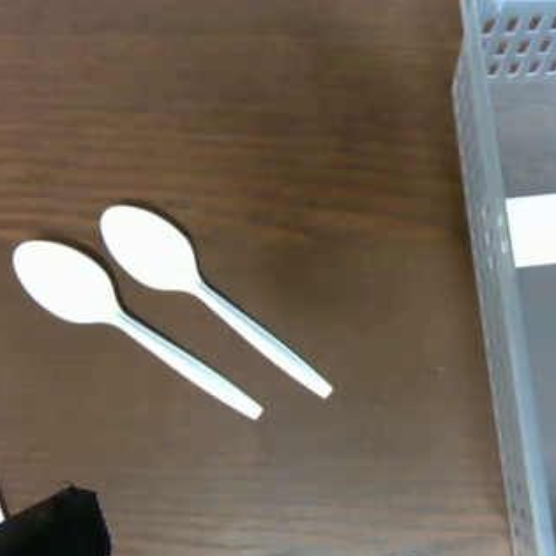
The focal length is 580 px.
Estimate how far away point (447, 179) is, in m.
0.366
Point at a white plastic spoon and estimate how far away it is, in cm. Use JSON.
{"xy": [64, 279], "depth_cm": 33.7}
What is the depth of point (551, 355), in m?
0.351
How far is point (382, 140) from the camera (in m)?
0.367
